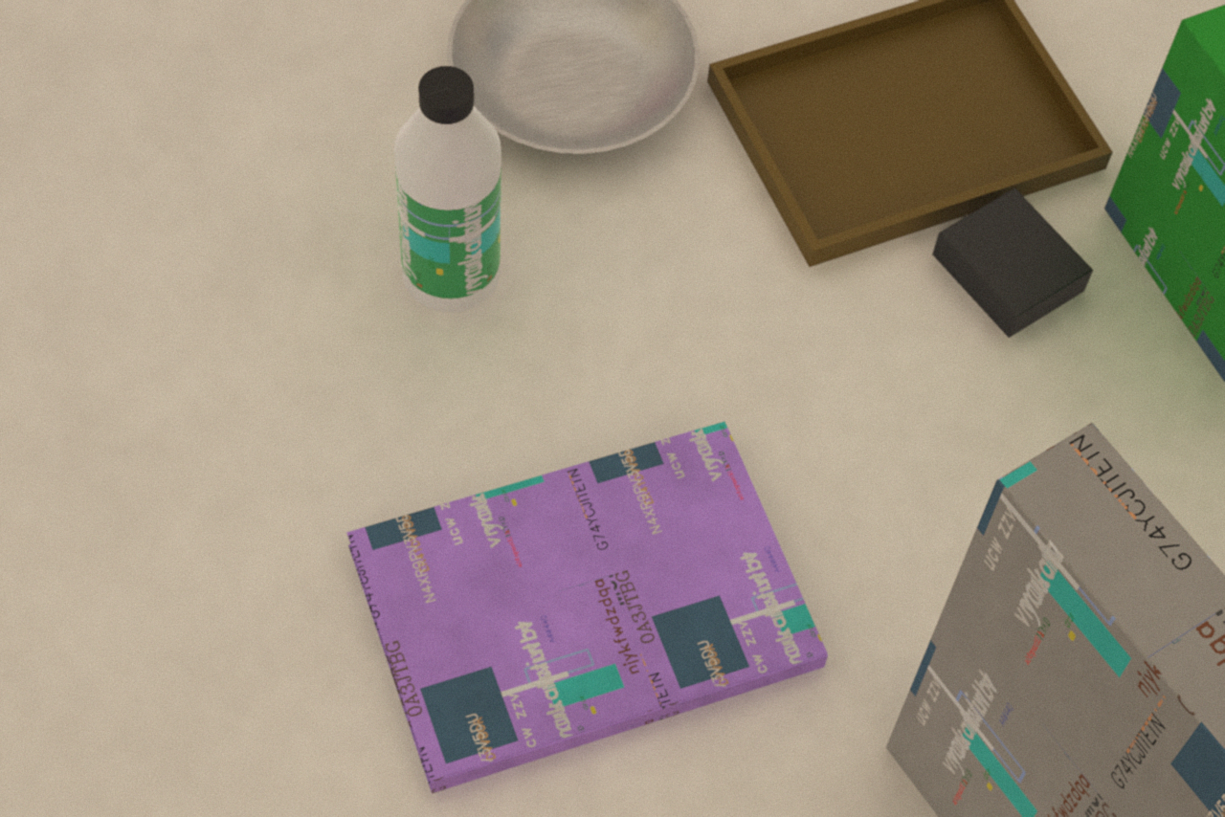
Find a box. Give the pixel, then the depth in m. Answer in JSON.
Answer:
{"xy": [1012, 262], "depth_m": 1.345}

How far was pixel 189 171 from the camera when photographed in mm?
1381

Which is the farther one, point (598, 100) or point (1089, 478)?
point (598, 100)

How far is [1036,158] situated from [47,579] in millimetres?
662

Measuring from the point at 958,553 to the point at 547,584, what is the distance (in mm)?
238

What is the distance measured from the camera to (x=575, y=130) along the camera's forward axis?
1406 mm

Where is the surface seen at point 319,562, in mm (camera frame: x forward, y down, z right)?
(1250, 87, -165)

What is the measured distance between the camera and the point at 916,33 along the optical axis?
146.1 centimetres

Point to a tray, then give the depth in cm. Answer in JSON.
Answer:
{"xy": [904, 121], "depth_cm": 142.3}

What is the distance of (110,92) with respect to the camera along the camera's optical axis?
140.9 centimetres

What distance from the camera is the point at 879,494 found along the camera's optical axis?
1.289 meters

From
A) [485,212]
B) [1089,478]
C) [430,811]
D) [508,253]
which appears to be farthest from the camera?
[508,253]

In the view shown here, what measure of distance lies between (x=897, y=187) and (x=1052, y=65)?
13.8 centimetres

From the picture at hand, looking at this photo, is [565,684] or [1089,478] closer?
[1089,478]

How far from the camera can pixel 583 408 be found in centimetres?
130.8

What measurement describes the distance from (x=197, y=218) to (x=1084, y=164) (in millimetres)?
555

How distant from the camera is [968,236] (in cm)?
135.3

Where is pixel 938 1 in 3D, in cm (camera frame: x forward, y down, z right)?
(145.6, -26.7, 21.4)

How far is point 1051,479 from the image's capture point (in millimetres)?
945
